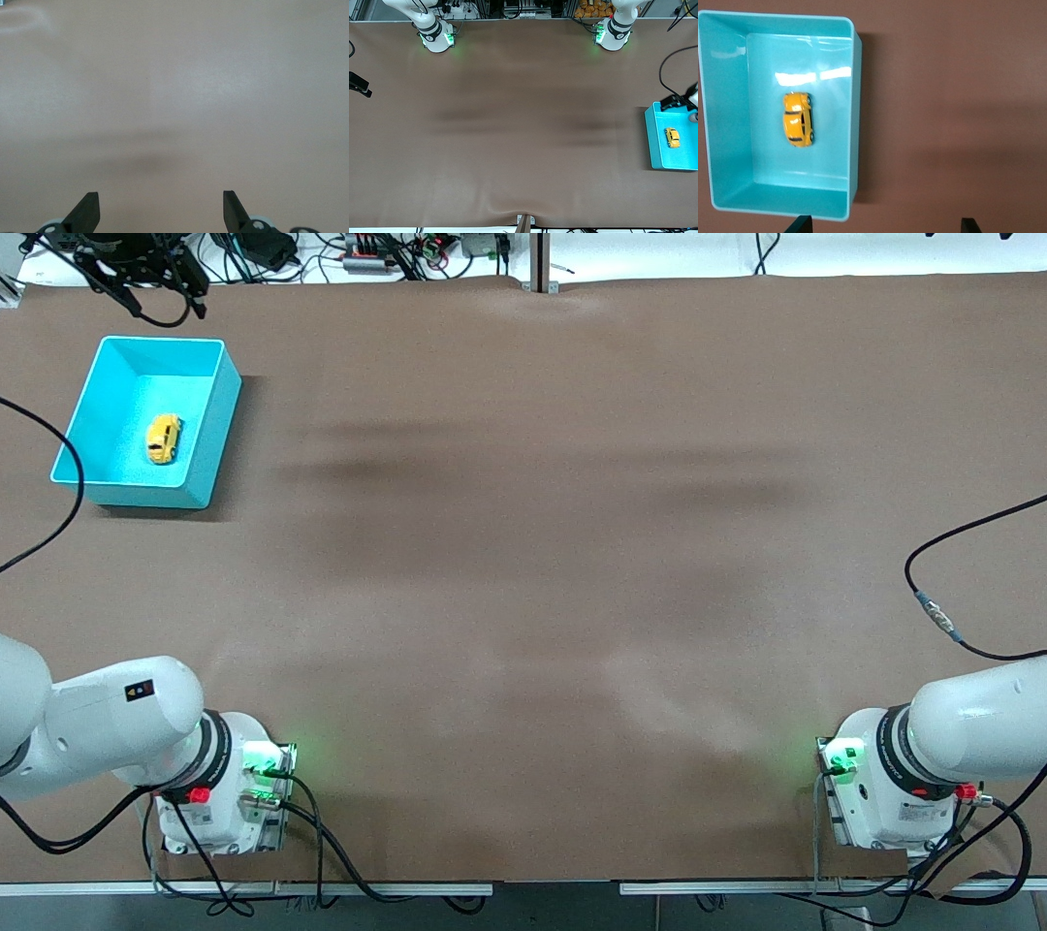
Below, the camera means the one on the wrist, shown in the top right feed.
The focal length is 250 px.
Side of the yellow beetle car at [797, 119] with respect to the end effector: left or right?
left
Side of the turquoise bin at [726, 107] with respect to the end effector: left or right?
left
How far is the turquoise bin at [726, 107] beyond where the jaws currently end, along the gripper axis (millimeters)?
roughly 278 mm
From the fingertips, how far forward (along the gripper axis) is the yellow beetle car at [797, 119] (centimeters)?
roughly 30.2 cm
